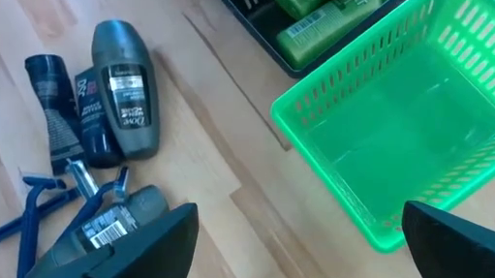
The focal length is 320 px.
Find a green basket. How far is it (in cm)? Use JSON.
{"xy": [450, 88], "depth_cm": 23.5}
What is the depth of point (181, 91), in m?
0.28
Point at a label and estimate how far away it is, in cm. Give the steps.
Location: (123, 76)
Edge pixels: (122, 64), (135, 128)
Size in the image = √((135 − 122)² + (128 − 64)²) = 65 px
True size ≈ 5.3 cm
Distance = focal length × true size / size in the image = 320 × 5.3 / 65 = 26.1 cm
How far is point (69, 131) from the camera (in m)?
0.26
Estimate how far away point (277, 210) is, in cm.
24.4
